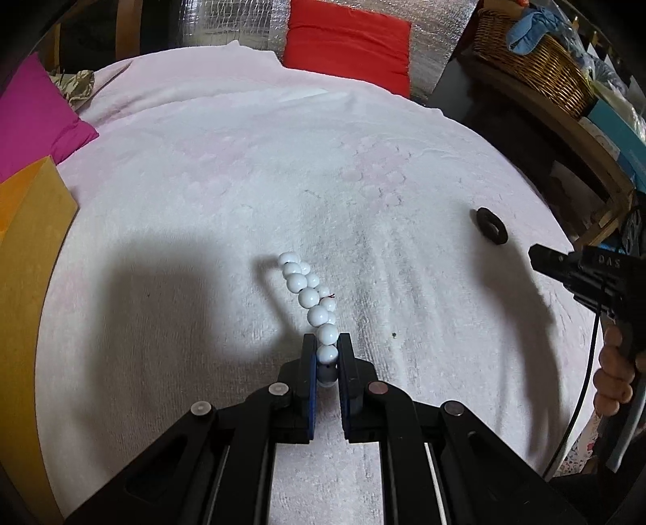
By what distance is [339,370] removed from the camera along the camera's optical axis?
0.094m

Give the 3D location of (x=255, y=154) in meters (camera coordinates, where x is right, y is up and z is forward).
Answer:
(-0.065, 0.118, 0.211)

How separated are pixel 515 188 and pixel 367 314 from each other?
472 mm

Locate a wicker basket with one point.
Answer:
(537, 59)

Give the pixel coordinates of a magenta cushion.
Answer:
(31, 121)

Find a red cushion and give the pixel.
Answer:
[347,44]

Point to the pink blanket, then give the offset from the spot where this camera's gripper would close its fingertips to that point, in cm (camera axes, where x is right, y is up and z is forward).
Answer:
(227,169), offset (-8.4, 13.0, 6.2)

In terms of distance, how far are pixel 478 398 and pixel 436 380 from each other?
0.134 feet

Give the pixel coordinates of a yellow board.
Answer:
(28, 250)

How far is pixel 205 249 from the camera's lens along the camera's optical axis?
0.487 ft

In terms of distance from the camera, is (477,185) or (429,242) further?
(477,185)

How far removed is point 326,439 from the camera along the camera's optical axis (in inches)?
4.17

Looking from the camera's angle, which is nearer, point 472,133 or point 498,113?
point 472,133

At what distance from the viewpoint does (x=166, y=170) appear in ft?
0.590

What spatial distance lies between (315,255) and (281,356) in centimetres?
7.1

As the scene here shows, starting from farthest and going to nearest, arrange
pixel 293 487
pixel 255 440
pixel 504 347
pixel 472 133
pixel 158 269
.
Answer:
pixel 472 133 → pixel 504 347 → pixel 158 269 → pixel 293 487 → pixel 255 440

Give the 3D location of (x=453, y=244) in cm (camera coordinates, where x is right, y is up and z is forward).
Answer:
(11.8, 3.0, 20.1)

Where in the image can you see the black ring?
[490, 231]

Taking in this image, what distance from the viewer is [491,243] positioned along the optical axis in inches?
8.70

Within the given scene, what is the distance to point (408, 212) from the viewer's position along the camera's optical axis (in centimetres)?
20.9

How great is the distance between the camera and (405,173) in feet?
0.802

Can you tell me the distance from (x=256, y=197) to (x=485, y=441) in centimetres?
19.9

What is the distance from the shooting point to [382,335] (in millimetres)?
143
